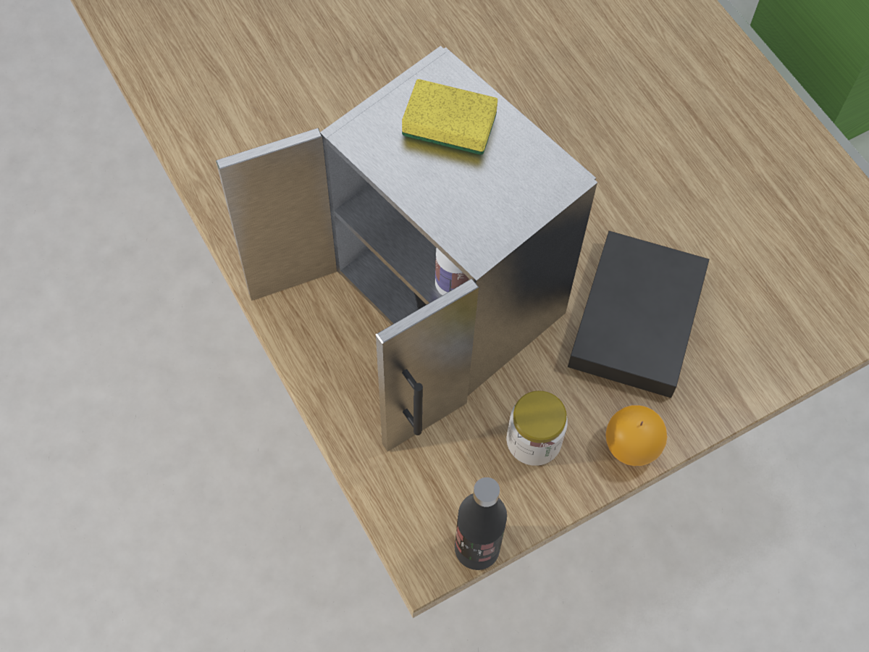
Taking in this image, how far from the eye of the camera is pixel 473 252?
143.9 cm

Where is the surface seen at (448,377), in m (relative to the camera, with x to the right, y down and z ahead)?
(0.018, 0.066, 1.594)

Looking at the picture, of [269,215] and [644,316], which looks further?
[644,316]

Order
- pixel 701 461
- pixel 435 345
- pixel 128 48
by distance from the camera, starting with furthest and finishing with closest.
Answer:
1. pixel 701 461
2. pixel 128 48
3. pixel 435 345

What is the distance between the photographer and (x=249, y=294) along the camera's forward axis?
5.846 feet

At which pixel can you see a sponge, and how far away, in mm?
(449, 116), 1487 mm

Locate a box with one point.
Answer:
[639,314]

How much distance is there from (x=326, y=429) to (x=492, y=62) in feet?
2.240

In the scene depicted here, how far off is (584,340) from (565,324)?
0.206ft

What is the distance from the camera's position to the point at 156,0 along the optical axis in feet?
6.689

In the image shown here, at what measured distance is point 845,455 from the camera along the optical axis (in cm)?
269.4

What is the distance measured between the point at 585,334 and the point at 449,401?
0.220 metres

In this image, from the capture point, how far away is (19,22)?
125.76 inches

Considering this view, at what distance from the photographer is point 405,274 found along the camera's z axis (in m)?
1.612

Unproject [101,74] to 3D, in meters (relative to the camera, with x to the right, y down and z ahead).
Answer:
(-0.842, -0.636, 3.125)

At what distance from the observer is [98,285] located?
2852mm

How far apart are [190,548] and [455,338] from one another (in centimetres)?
128.0

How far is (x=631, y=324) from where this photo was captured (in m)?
1.739

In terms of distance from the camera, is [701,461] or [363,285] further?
[701,461]
